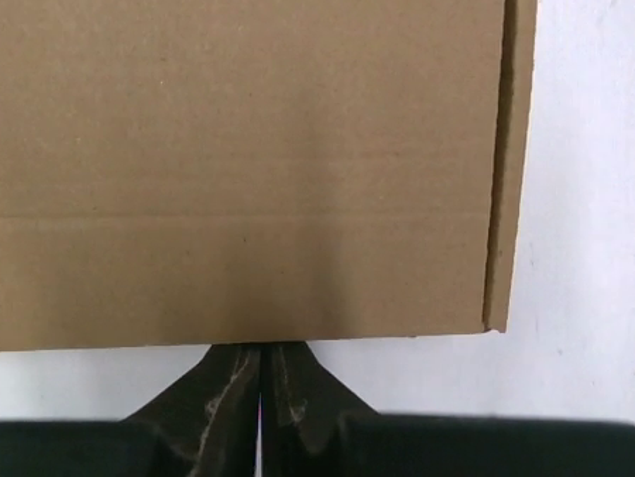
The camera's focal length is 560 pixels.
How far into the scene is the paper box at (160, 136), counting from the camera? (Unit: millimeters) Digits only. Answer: 106
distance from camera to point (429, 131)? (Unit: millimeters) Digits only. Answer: 114
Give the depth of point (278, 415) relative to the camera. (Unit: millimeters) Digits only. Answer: 82
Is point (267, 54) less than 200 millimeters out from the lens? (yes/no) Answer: yes
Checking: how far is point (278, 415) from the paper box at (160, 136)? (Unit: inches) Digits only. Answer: 2.3
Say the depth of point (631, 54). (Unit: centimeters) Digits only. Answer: 15.6
